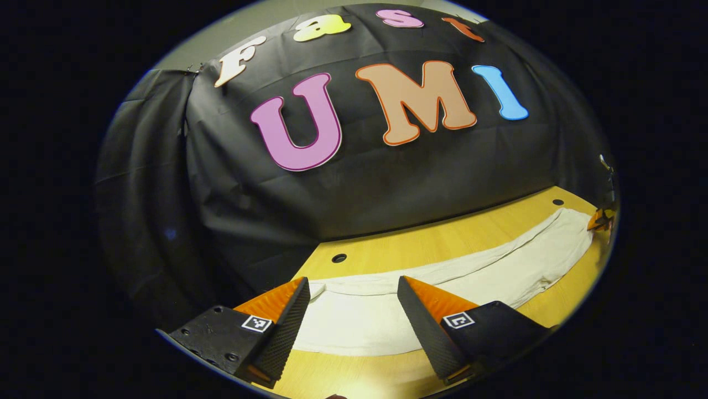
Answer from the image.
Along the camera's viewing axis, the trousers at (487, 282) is 247 mm out.
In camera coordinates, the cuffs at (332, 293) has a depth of 391 mm.
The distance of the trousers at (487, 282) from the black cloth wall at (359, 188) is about 451 mm.
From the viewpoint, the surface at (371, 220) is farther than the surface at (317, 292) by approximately 197 mm.
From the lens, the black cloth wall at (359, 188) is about 540 mm away.
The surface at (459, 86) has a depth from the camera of 349 mm.
